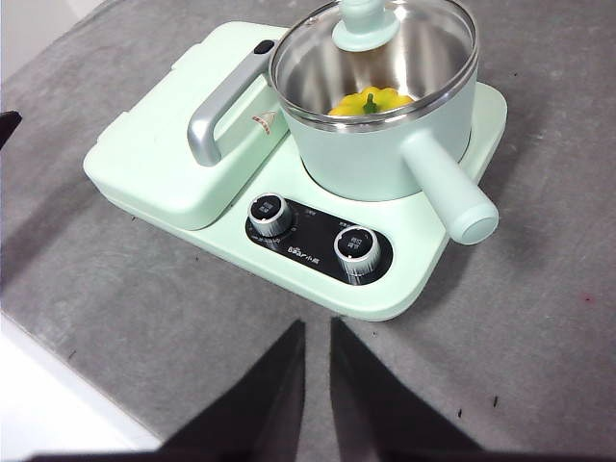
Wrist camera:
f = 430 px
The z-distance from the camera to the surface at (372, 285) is 31.6 cm.
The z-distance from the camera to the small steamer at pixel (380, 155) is 31.1 cm.
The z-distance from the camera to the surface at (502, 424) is 29.6 cm.
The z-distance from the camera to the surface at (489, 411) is 30.3 cm.
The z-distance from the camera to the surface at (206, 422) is 7.4 cm.
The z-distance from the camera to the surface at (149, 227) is 48.1 cm.
